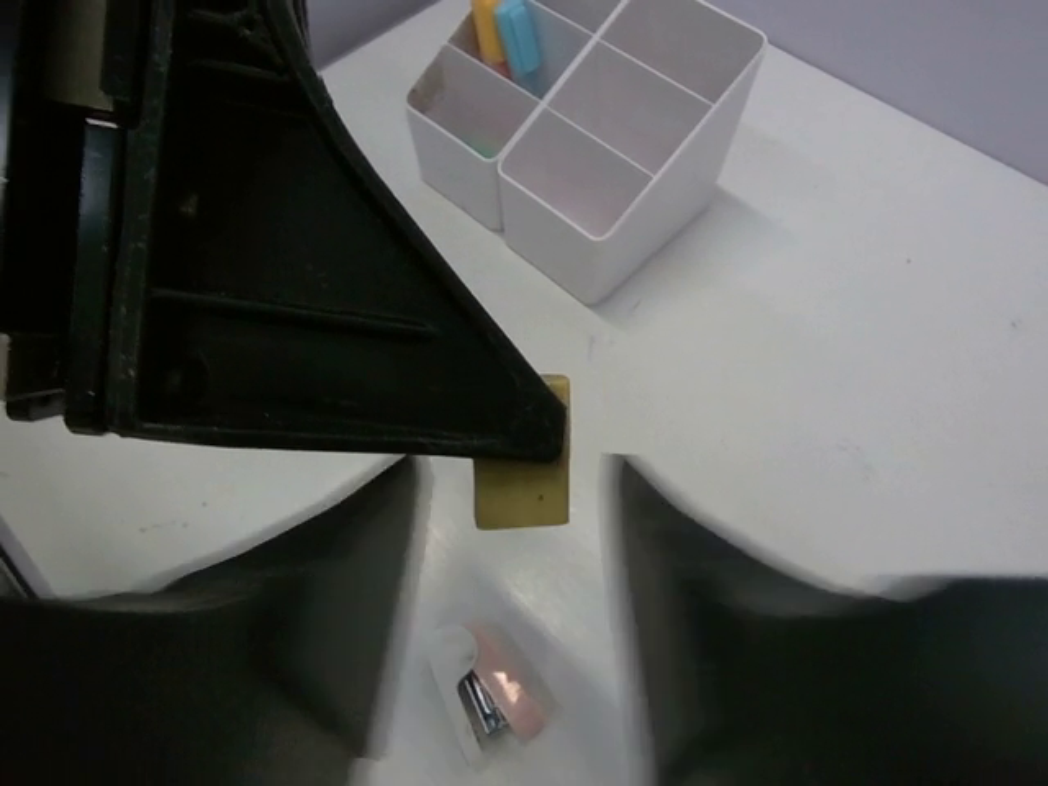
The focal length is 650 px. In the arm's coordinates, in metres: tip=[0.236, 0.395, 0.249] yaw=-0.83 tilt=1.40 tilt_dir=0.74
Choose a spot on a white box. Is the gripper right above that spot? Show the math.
White box: pixel (595, 167)
Going straight down, the gripper lands at: (513, 470)
Offset right in the picture ~ 0.037 m
Offset up in the picture ~ 0.274 m
Picture right, in the arm's axes = (cos(yaw), sin(yaw)) = (cos(-0.83), sin(-0.83)) = (0.675, -0.738)
Picture up, in the arm's axes = (-sin(yaw), cos(yaw)) = (0.738, 0.675)
Move = offset right * picture right + offset up * picture up = 0.037 * (0.675, -0.738) + 0.274 * (0.738, 0.675) = (0.227, 0.158) m
Target = tip + move = (0.236, 0.395) + (0.227, 0.158) = (0.463, 0.553) m
Distance to move = sqrt(0.227**2 + 0.158**2) = 0.277 m
Lined up (within 0.02 m)? 0.277 >= 0.02, so no
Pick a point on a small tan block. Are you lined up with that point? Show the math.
Small tan block: pixel (518, 495)
Going straight down, the gripper lands at: (513, 470)
Offset right in the picture ~ 0.002 m
Offset up in the picture ~ -0.008 m
Picture right, in the arm's axes = (cos(yaw), sin(yaw)) = (cos(-0.83), sin(-0.83)) = (0.675, -0.738)
Picture up, in the arm's axes = (-sin(yaw), cos(yaw)) = (0.738, 0.675)
Move = offset right * picture right + offset up * picture up = 0.002 * (0.675, -0.738) + (-0.008) * (0.738, 0.675) = (-0.005, -0.007) m
Target = tip + move = (0.236, 0.395) + (-0.005, -0.007) = (0.231, 0.388) m
Distance to move = sqrt((-0.005)**2 + (-0.007)**2) = 0.009 m
Lined up (within 0.02 m)? 0.009 < 0.02, so yes
